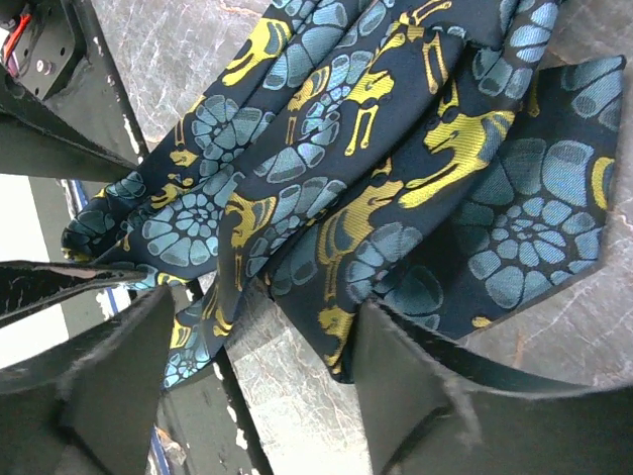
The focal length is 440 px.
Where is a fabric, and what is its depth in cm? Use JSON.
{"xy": [385, 164], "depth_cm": 14.4}
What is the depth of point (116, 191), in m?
0.222
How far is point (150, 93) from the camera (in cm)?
25.4
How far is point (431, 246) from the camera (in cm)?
14.4
